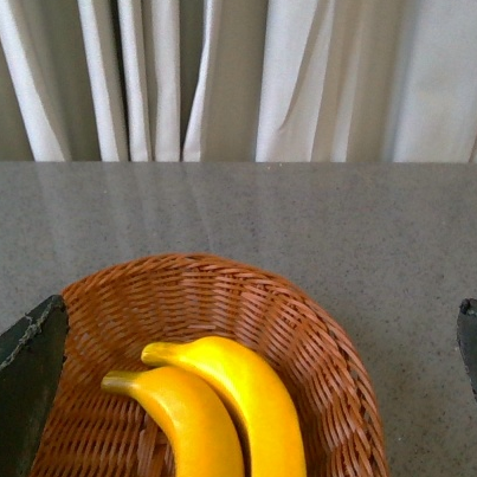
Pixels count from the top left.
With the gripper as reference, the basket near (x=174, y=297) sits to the left.
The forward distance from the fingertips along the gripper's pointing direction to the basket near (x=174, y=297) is 0.213 m.
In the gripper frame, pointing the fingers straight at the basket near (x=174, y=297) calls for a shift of 0.048 m left and 0.182 m down.
